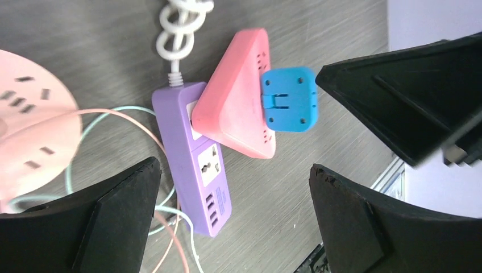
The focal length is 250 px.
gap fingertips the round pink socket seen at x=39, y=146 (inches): 5.6
